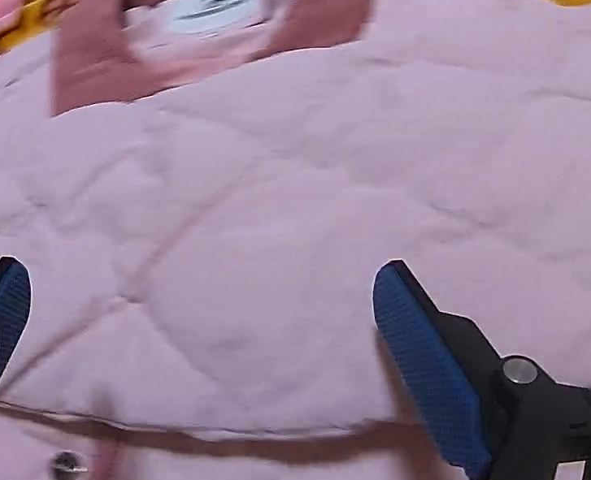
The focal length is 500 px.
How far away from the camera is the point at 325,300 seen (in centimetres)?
15.3

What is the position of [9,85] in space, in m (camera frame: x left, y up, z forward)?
(0.211, 0.109, 0.312)

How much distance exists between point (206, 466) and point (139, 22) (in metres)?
0.314

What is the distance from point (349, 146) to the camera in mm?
187

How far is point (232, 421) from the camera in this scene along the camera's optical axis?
0.482 ft

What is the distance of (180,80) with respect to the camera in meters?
0.281

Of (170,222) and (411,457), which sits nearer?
(411,457)

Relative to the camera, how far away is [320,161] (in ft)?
0.610

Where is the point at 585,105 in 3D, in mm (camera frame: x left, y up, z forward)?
(-123, 47, 178)

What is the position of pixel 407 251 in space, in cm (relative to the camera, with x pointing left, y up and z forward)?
(-3.6, -0.4, 15.7)

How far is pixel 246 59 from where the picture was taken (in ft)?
0.923

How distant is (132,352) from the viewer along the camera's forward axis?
0.161 m

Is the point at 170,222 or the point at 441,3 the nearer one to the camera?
the point at 170,222

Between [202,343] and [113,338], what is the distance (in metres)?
0.035

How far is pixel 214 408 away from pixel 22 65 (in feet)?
1.009

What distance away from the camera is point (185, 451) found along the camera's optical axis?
6.45 inches

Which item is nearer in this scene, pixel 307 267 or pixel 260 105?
pixel 307 267

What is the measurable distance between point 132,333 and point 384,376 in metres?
0.085

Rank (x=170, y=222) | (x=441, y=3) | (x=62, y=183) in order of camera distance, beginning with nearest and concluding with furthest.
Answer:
(x=170, y=222)
(x=62, y=183)
(x=441, y=3)

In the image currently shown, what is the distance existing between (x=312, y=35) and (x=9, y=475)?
269mm

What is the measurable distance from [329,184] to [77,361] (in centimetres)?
11.0

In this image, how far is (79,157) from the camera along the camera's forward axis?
214 mm

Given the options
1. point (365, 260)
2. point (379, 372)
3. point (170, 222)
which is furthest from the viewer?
point (170, 222)
